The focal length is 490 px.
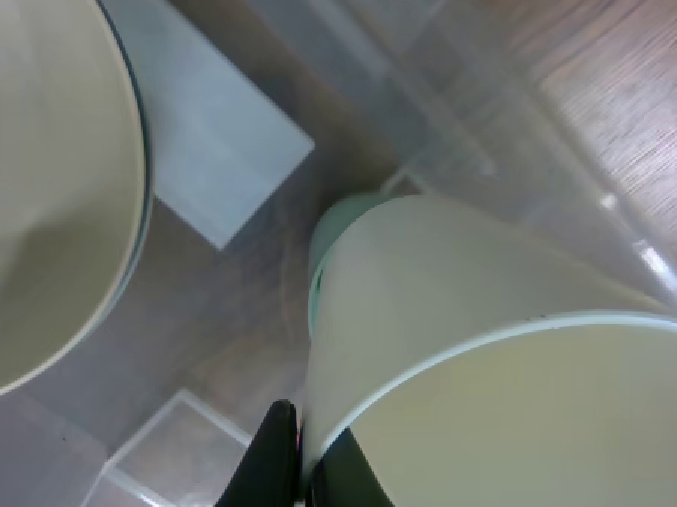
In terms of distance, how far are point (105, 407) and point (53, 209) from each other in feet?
0.395

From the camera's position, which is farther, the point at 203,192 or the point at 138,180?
the point at 203,192

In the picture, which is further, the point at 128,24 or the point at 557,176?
the point at 557,176

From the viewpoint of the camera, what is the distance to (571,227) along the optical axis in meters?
0.277

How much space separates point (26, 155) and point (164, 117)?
6.1cm

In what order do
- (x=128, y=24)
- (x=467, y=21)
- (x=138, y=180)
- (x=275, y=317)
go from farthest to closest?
(x=275, y=317) > (x=467, y=21) > (x=128, y=24) > (x=138, y=180)

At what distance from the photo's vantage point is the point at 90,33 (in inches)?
6.07

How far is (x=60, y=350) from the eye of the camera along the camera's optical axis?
0.179 meters

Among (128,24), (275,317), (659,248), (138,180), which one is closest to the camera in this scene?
(138,180)

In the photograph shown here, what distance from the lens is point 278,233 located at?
0.820 feet

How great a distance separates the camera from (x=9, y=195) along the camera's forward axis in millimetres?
201

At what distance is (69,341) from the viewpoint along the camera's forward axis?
17.9cm

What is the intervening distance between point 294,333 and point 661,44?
241 mm

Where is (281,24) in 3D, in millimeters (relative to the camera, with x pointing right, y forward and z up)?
(-27, 222, 105)

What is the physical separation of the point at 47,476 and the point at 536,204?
0.316 metres

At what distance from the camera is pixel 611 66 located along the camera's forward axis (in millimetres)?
254

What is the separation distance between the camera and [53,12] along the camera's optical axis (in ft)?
0.534

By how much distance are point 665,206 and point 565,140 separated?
7.6 centimetres

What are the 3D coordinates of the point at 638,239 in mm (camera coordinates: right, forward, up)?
(171, 286, 8)

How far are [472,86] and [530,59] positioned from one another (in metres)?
0.032

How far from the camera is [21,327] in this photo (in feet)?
0.638

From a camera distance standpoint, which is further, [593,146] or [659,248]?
[659,248]

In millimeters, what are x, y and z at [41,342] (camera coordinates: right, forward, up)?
(-118, 186, -35)
